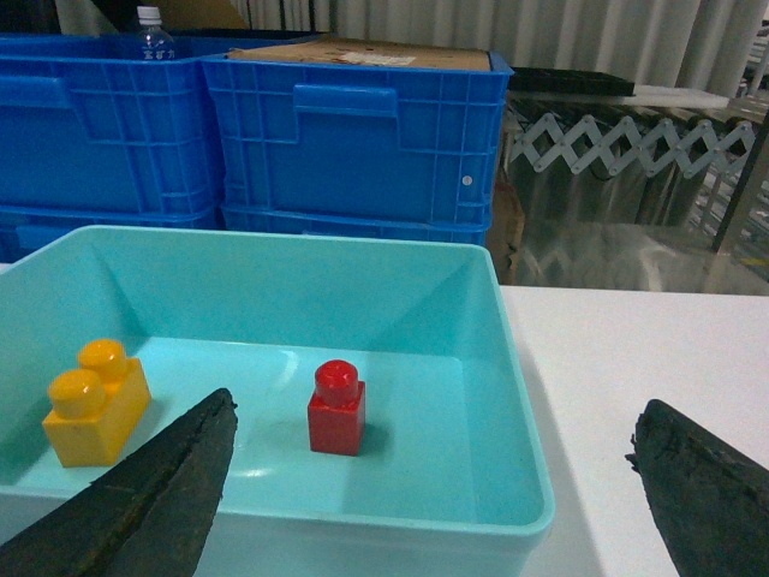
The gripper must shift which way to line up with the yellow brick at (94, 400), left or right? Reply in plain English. Relative to my fingers, the yellow brick at (94, 400) is on my left.
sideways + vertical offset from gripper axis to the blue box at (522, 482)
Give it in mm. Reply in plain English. The sideways and vertical offset from the gripper's axis to the blue box at (522, 482) is 42 mm right and 89 mm down.
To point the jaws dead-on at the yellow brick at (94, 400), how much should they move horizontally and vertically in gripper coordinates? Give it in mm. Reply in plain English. In the gripper frame, pointing the fingers straight at the yellow brick at (94, 400) calls for a shift of 181 mm left and 115 mm down.
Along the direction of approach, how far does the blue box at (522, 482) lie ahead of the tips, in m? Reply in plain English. The along-axis distance from the fingertips to the blue box at (522, 482) works out to 0.054 m.
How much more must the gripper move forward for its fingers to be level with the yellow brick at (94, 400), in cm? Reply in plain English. Along where the gripper points, the separation between its tips and the yellow brick at (94, 400) is 12.8 cm.
